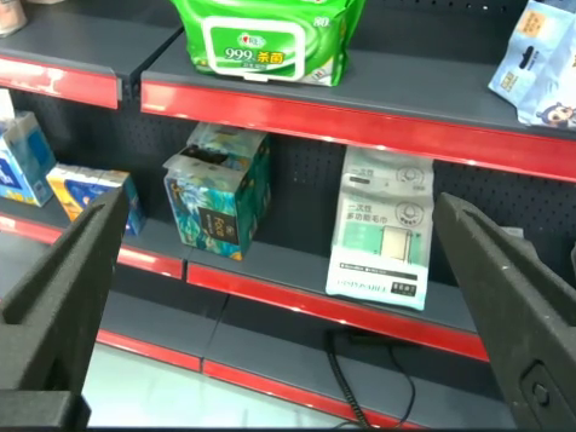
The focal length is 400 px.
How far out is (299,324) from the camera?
1048mm

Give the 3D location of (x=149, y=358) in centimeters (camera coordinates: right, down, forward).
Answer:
(-38.5, 39.8, 107.5)

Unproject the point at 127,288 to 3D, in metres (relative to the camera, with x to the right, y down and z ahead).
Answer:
(-0.442, 0.201, 1.066)

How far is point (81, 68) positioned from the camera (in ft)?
1.58

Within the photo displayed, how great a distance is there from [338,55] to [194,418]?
3.084 ft

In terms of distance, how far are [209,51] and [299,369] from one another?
78.1 cm

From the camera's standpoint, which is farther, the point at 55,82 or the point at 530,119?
the point at 55,82

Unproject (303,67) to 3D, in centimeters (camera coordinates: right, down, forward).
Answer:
(1.6, -16.5, 45.0)

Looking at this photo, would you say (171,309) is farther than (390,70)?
Yes

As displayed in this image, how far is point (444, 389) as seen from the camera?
0.99 meters

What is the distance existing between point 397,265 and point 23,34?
0.68 meters

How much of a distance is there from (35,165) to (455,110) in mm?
766

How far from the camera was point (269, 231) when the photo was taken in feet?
2.65

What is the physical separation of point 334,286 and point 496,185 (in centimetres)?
37.6

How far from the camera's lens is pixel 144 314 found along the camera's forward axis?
1021 mm

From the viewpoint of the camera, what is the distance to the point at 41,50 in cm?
50.2

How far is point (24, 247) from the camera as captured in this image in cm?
112.7

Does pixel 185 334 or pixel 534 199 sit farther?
pixel 185 334

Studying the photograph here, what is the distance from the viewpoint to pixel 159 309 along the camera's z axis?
103.4 centimetres

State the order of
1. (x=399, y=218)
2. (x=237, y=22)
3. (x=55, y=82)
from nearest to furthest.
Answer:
(x=237, y=22)
(x=55, y=82)
(x=399, y=218)

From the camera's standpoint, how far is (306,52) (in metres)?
0.44

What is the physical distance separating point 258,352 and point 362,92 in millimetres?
730

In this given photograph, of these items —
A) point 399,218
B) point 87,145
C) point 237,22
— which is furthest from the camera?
point 87,145
